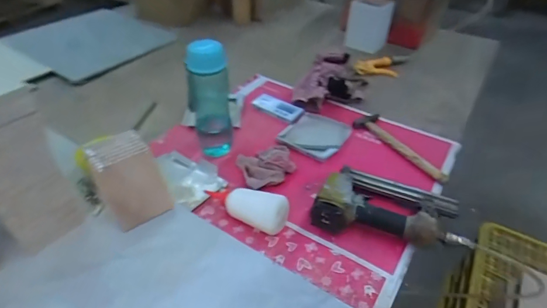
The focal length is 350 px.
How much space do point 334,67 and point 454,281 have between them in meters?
0.78

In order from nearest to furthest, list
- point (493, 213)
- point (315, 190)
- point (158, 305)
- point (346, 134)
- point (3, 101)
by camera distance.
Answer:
point (3, 101)
point (158, 305)
point (315, 190)
point (346, 134)
point (493, 213)

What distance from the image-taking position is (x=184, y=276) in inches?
20.16

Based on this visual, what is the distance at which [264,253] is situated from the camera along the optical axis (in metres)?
0.55

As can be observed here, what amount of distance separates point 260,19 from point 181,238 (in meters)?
1.06

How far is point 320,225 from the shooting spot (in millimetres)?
579

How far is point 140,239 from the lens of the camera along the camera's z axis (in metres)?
0.55

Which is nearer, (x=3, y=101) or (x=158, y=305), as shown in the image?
(x=3, y=101)

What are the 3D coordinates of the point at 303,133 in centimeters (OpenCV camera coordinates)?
(6.8, -4.6, 80.7)

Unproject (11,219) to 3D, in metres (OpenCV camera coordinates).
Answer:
(-0.351, 0.088, 0.467)

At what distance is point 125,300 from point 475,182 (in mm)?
1819

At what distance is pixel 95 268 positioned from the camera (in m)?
0.51

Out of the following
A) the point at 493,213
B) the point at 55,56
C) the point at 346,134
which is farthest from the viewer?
the point at 493,213

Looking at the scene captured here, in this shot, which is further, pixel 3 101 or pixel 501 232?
pixel 501 232

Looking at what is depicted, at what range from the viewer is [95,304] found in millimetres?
476

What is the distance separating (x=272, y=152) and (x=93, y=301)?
39.6cm

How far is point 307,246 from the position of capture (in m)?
0.57

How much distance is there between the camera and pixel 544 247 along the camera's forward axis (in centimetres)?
107.1

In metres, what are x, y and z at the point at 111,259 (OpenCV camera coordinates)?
(-0.244, 0.159, 0.527)

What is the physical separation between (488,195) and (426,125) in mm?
1272

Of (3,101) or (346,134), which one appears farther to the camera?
(346,134)

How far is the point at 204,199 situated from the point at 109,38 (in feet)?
2.39

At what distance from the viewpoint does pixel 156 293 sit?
0.49 m
